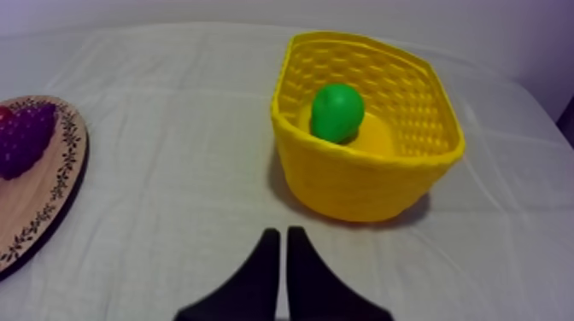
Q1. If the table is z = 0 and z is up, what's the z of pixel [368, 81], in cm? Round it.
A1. 5cm

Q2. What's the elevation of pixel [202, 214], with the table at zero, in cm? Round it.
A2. 0cm

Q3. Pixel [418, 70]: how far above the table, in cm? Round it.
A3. 9cm

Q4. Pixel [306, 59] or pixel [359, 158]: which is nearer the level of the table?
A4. pixel [306, 59]

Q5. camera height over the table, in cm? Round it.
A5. 26cm

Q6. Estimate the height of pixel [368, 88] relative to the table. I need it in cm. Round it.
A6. 4cm

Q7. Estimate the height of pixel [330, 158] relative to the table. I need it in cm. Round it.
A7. 9cm

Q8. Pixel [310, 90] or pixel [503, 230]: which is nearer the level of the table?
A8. pixel [503, 230]

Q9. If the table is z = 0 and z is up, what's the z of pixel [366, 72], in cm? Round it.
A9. 6cm

